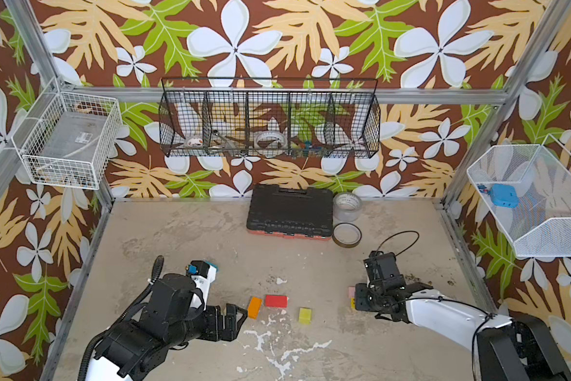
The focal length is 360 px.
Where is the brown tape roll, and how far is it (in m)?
(345, 235), 1.120 m
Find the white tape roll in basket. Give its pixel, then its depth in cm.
(265, 138), 100.2 cm
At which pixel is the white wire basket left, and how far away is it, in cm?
(69, 138), 87.8 cm
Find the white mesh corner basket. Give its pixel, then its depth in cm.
(546, 206), 83.1 cm
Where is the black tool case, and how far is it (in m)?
(274, 210), 1.149 m
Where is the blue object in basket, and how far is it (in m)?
(503, 194), 0.873 m
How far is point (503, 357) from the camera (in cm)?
45.9
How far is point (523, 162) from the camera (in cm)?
91.7
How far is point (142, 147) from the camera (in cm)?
109.8
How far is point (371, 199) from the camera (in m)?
1.244
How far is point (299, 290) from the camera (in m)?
1.012
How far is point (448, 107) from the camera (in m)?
0.999
